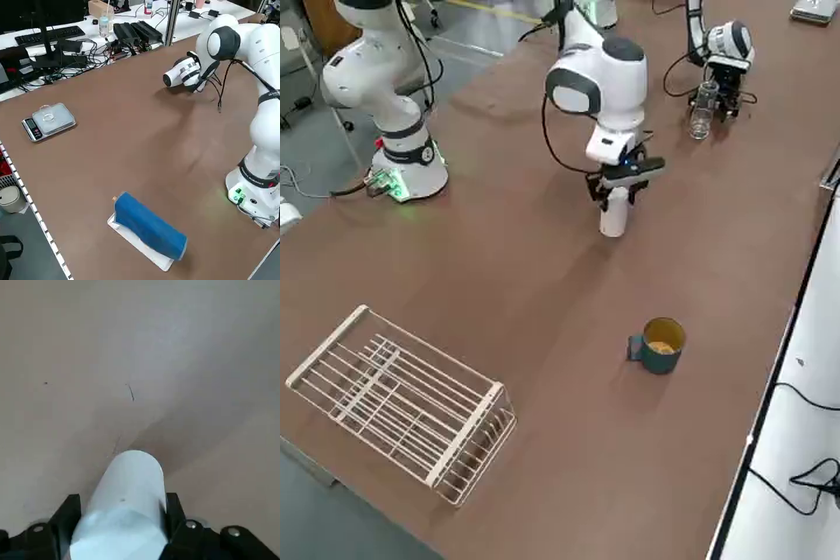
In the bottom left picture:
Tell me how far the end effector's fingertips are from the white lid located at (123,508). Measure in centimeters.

4.2 centimeters.

